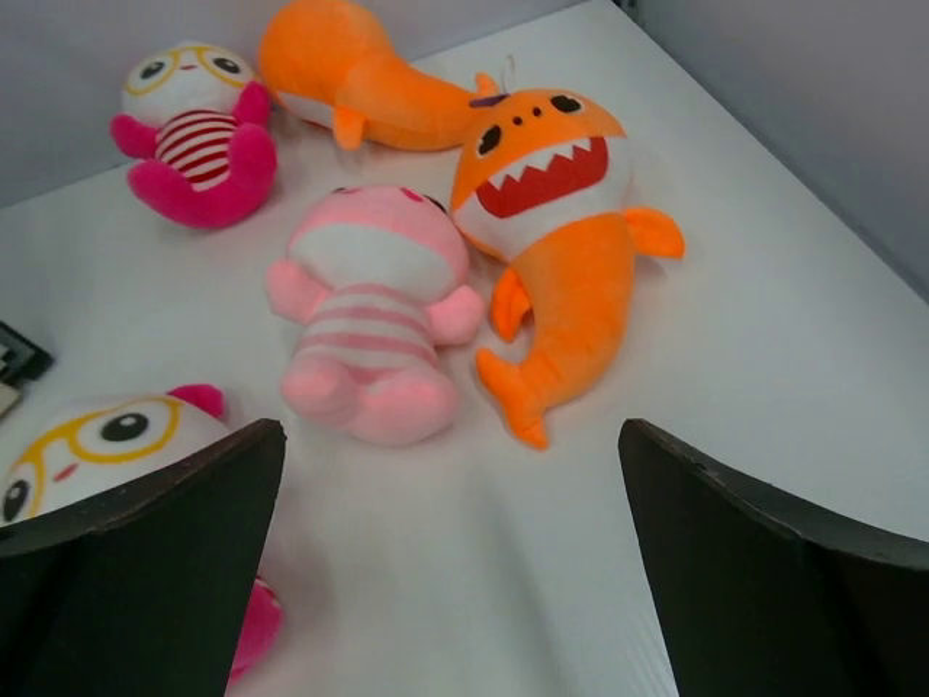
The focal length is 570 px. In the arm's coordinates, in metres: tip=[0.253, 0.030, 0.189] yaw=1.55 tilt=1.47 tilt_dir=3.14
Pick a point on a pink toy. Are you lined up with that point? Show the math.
Pink toy: pixel (372, 272)
Going straight down, the gripper lands at: (519, 583)
Gap right in the picture ≈ -0.070 m
Gap up in the picture ≈ 0.161 m
Picture right, in the arm's axes = (cos(yaw), sin(yaw)) = (cos(1.55), sin(1.55)) = (0.021, 1.000)
Picture up, in the arm's axes = (-sin(yaw), cos(yaw)) = (-1.000, 0.021)
Move = gap right · picture right + gap up · picture up = -0.070 · (0.021, 1.000) + 0.161 · (-1.000, 0.021) = (-0.162, -0.067) m
New position = tip + move = (0.253, 0.030) + (-0.162, -0.067) = (0.091, -0.037) m
Distance to move = √((-0.162)² + (-0.067)²) = 0.175 m
Lined up (within 0.02 m)? 0.175 ≥ 0.02, so no
